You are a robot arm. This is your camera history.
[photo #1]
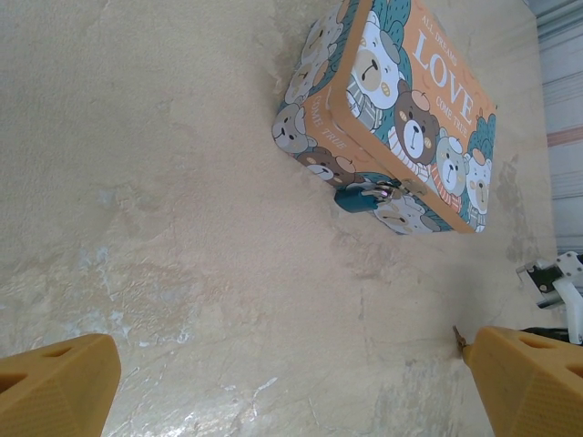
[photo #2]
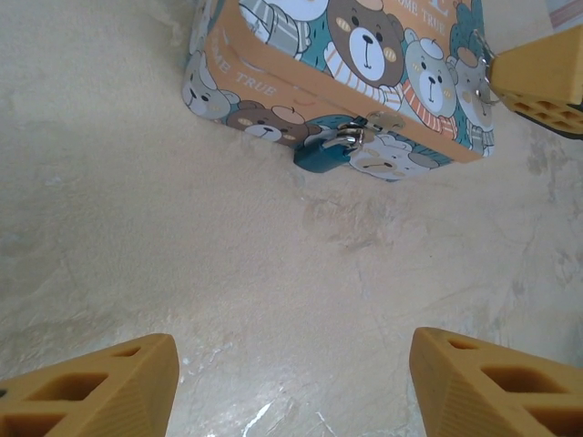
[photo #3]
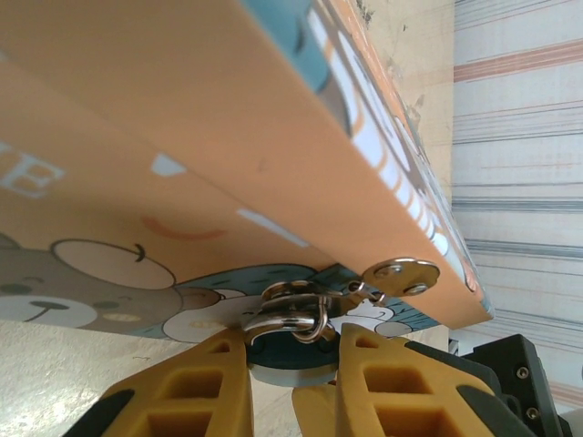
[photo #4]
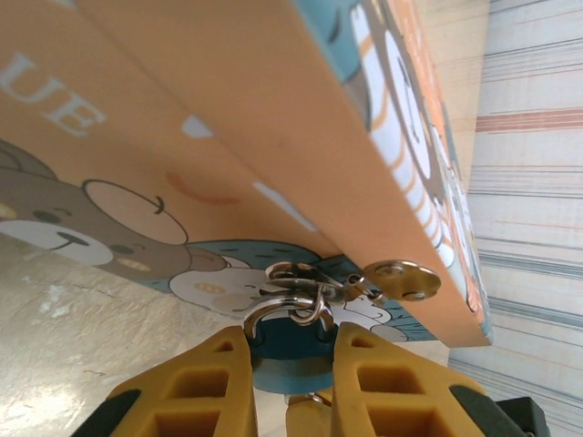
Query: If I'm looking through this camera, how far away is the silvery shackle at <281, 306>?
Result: 7.6 cm
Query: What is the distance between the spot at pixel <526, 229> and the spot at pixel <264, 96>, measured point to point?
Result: 64.0 cm
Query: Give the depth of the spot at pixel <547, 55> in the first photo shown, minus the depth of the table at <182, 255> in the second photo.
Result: 54.5 cm
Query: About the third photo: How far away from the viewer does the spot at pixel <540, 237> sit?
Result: 55.6 cm
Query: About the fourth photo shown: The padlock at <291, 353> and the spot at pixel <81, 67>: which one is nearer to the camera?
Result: The spot at pixel <81, 67>
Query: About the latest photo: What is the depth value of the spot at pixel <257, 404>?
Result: 19.5 cm
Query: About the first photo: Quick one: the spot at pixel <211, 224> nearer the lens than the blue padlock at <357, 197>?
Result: Yes
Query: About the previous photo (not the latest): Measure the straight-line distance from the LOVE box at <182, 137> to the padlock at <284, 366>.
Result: 6.5 cm
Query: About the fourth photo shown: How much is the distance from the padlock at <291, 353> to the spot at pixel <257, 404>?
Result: 13.7 cm
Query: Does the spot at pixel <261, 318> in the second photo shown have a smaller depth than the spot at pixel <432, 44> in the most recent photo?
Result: Yes
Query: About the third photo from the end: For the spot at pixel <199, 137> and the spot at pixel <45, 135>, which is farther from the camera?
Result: The spot at pixel <199, 137>
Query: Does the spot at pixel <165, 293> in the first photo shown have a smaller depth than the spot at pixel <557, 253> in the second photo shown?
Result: Yes
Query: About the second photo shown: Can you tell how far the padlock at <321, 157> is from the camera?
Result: 20.8 cm
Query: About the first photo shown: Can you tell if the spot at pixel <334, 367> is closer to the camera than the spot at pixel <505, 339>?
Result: No
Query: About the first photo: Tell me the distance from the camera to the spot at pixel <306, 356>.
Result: 25.0 cm
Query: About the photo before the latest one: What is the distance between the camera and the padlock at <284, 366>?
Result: 8.4 cm
